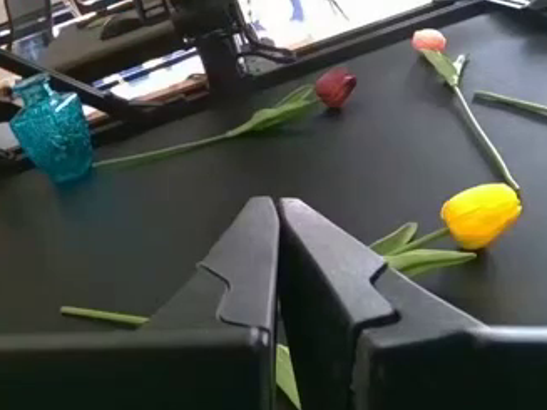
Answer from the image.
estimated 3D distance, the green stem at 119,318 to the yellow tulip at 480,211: 25.3 centimetres
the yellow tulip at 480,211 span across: 3.3 centimetres
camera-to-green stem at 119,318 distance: 38.7 centimetres
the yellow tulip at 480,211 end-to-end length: 4.6 centimetres
